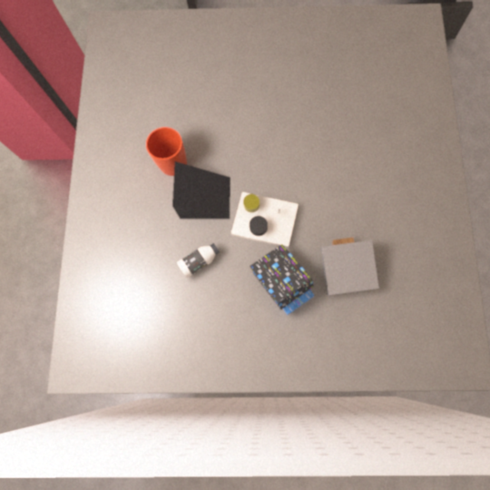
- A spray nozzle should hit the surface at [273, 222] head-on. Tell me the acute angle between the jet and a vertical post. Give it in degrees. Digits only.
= 0
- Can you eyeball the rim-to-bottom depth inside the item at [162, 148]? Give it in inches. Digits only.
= 4.5
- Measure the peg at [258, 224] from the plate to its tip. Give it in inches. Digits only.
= 1.0
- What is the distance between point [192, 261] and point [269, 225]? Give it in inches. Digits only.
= 8.7
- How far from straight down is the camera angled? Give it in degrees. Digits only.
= 16
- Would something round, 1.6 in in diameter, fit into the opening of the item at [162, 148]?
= yes
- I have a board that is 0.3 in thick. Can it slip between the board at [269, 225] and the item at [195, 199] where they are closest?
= yes
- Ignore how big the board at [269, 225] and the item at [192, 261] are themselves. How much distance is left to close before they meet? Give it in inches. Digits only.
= 2.1
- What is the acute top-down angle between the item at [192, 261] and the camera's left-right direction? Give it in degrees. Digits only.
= 33
